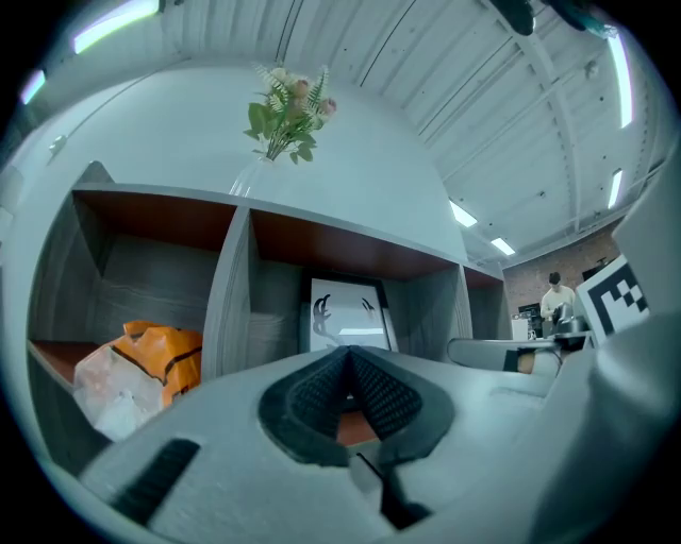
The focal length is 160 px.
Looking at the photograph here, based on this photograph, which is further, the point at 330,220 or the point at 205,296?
the point at 205,296

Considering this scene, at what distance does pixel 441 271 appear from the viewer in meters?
0.262

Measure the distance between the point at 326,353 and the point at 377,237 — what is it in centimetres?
12.6

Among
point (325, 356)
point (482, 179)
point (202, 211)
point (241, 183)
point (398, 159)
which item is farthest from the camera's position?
point (482, 179)

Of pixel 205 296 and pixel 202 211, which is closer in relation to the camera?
pixel 202 211

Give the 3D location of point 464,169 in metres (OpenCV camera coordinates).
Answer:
(1.404, -1.177, 1.446)

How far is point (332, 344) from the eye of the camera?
0.668ft

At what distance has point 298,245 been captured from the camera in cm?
19.4

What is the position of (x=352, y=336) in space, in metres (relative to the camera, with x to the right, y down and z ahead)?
(0.011, 0.097, 0.222)

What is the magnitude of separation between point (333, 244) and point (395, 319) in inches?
8.17

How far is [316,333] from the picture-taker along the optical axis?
204 mm

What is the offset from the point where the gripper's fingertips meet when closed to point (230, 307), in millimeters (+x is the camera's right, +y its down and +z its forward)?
(-102, -22, 4)

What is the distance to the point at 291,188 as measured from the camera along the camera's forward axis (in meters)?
0.303

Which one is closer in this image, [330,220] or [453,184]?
[330,220]

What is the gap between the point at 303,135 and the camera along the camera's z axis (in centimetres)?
22.9

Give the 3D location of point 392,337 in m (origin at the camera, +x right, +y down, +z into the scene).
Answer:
(0.077, 0.111, 0.244)

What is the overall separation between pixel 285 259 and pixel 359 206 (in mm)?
218

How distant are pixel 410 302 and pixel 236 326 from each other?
31.0 cm

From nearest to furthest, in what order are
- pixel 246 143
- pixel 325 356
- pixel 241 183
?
pixel 325 356 → pixel 241 183 → pixel 246 143

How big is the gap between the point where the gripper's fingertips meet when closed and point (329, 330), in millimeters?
112

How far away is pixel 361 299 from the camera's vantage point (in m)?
0.266

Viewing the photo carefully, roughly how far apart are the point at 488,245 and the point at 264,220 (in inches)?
163.00

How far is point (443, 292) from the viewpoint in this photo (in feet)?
0.829

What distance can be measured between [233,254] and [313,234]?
0.083 meters

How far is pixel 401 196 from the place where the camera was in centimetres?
45.2

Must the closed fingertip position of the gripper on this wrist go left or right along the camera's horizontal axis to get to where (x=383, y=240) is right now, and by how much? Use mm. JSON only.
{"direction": "right", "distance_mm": 35}

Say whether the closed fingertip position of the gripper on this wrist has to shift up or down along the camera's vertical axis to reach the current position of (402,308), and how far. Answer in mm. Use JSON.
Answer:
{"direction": "down", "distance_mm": 29}
